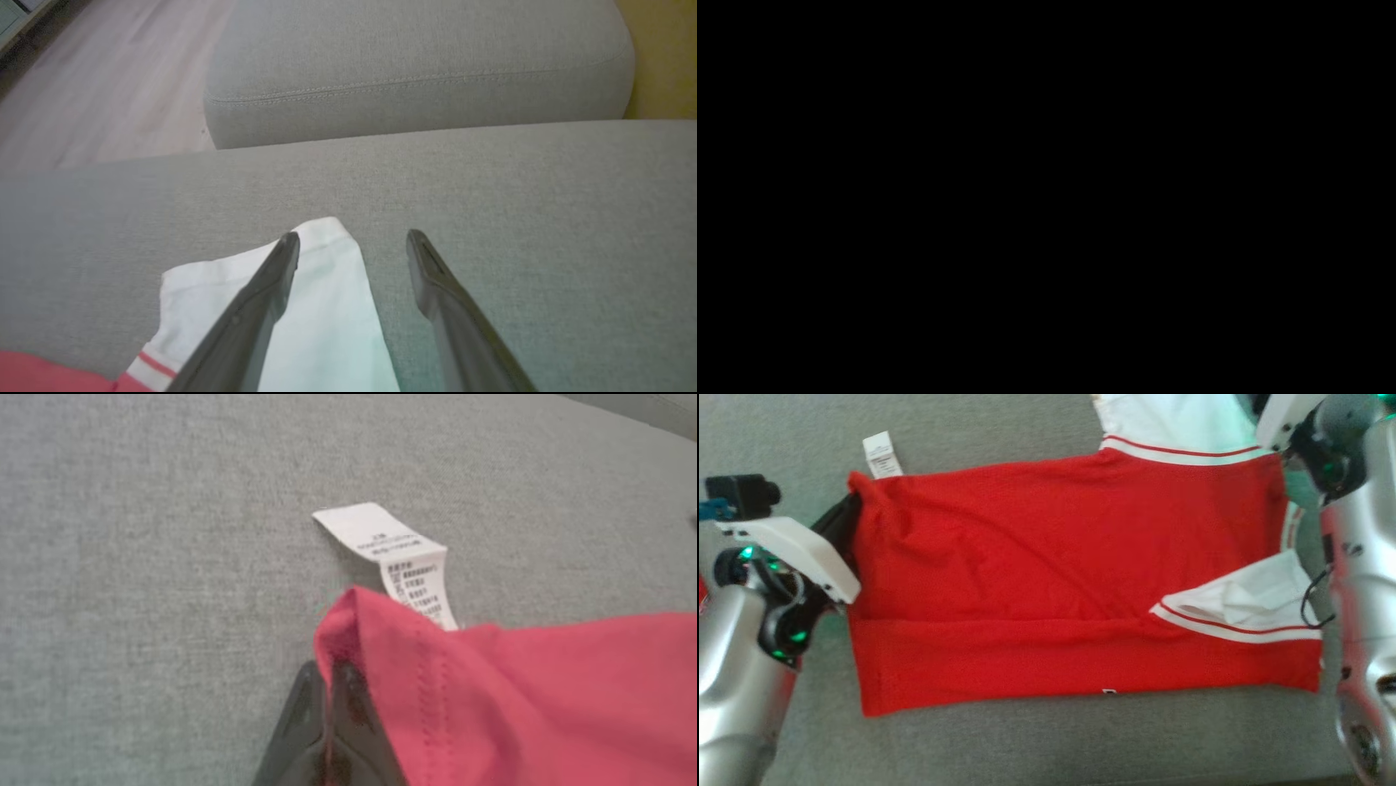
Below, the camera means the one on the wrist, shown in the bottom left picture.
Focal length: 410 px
Work out how far the spot at (312, 438) is from the camera's viewpoint. (in cm) Use a full sentence. Answer: The camera is separated from the spot at (312, 438) by 14.8 centimeters.
Which has more distance from the camera: the spot at (521, 591) or the spot at (372, 586)? Use a full sentence. Answer: When the spot at (372, 586) and the spot at (521, 591) are compared by camera distance, the farther is the spot at (521, 591).
What's the depth of the spot at (358, 658) in this frame? (in cm) Use a full sentence. Answer: The distance between the camera and the spot at (358, 658) comes out to 10.7 centimeters.
what depth is the spot at (368, 650) at
(in cm) Use a full sentence. Answer: The range from the camera to the spot at (368, 650) is 10.3 centimeters.
How far is the spot at (380, 585) from where the picture was taken? (in cm) Use a full sentence. Answer: From the look of it, the spot at (380, 585) is 12.4 centimeters from the camera.
Depth reading at the spot at (464, 582)? (in cm) Use a full sentence. Answer: From where the picture was taken, the spot at (464, 582) is about 13.9 centimeters away.
